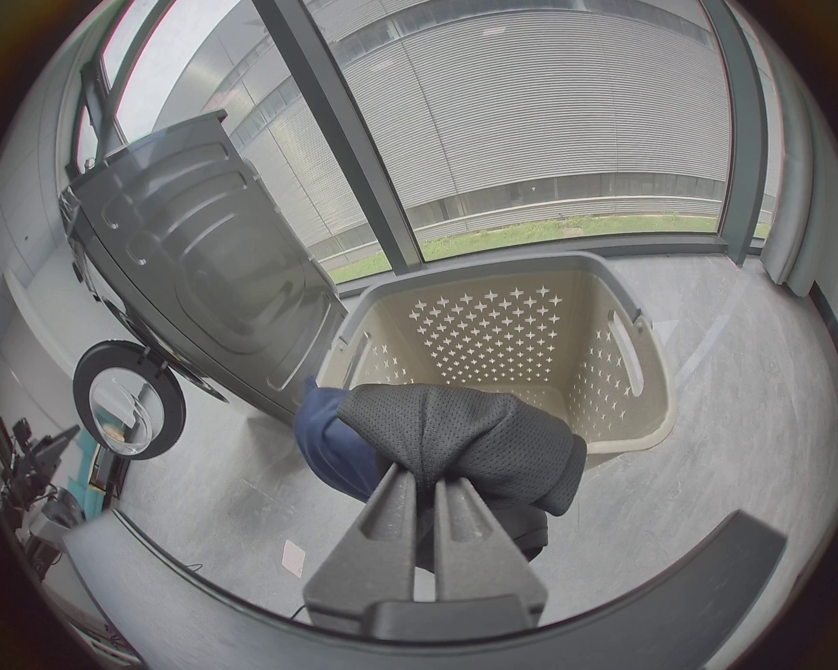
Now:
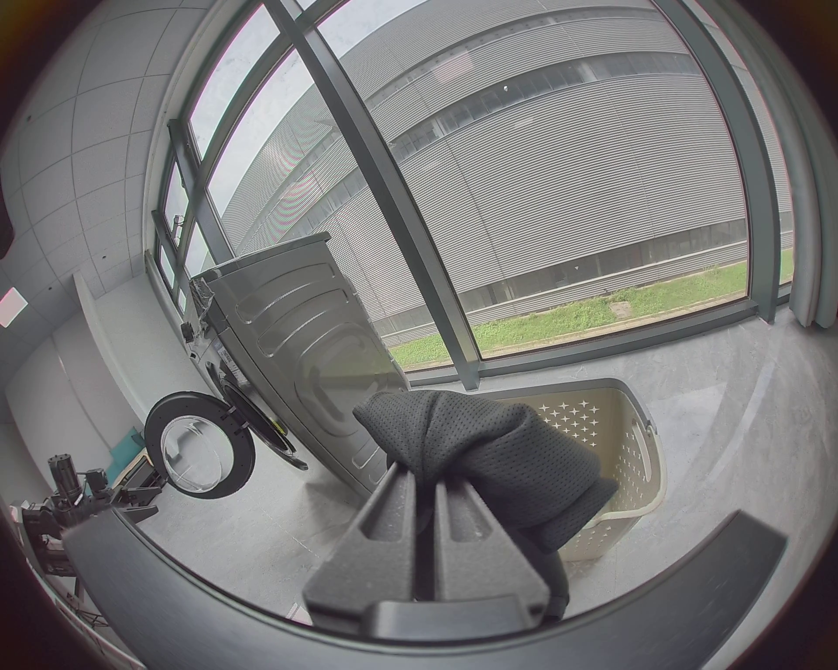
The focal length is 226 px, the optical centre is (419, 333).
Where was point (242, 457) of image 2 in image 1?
[170, 402]
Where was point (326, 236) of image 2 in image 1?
[221, 114]
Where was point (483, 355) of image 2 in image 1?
[426, 258]
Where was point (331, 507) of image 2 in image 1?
[271, 439]
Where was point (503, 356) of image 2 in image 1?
[448, 258]
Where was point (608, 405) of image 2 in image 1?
[572, 296]
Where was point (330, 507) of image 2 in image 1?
[271, 440]
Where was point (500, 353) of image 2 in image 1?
[446, 257]
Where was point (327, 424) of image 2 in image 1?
[225, 340]
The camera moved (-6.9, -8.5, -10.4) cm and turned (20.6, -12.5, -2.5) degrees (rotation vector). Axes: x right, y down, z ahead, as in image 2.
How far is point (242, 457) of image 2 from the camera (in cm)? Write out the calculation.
In image 1: (170, 402)
Lens distortion: too large to triangulate
Estimated depth ≈ 67.0 cm
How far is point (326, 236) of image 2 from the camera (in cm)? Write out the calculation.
In image 1: (221, 114)
Lens distortion: too large to triangulate
Estimated depth ≈ 61.1 cm
